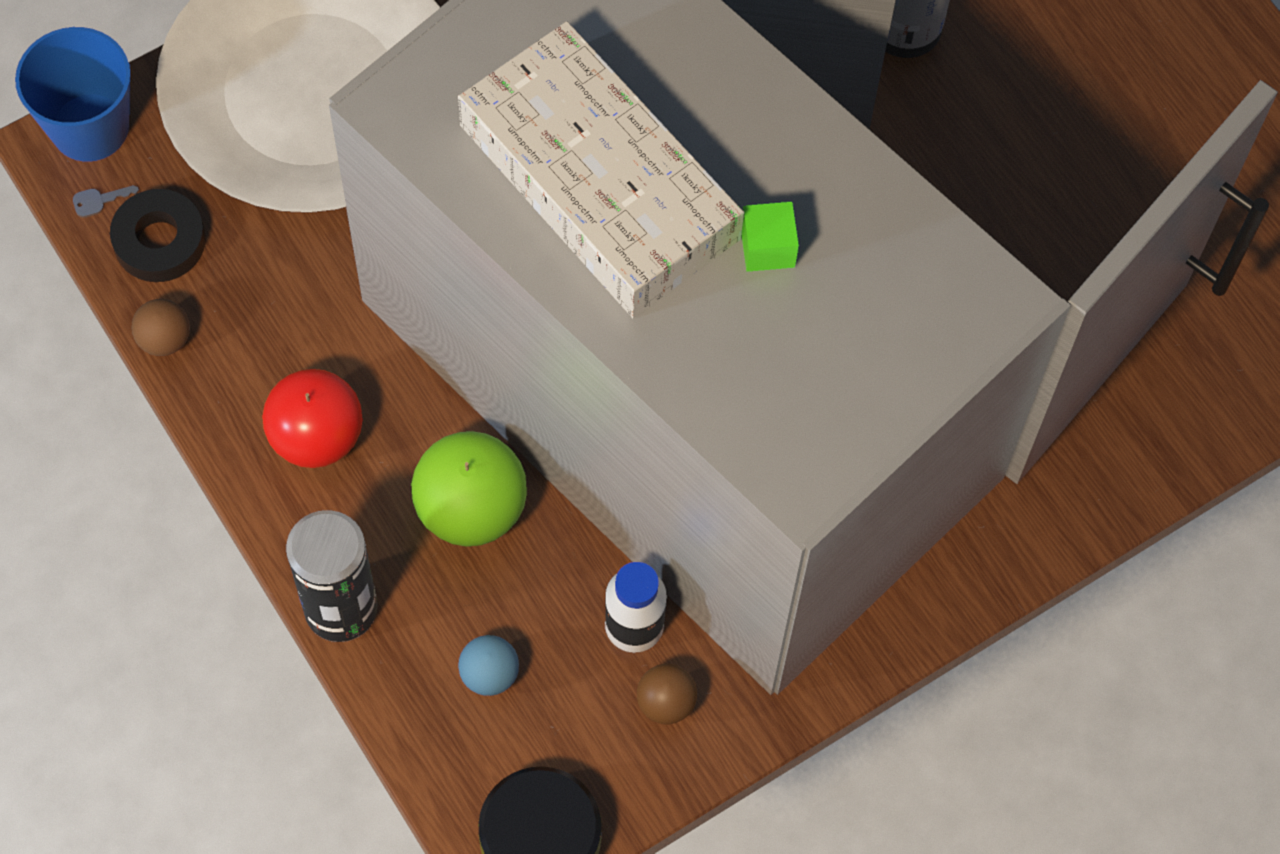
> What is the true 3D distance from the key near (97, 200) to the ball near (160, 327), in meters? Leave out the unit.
0.14
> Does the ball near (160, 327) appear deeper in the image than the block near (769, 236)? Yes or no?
yes
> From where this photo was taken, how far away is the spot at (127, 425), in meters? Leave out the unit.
2.83
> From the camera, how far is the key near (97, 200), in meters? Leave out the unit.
2.08
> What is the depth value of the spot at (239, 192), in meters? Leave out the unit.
2.07
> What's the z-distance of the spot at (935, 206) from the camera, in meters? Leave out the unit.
1.76
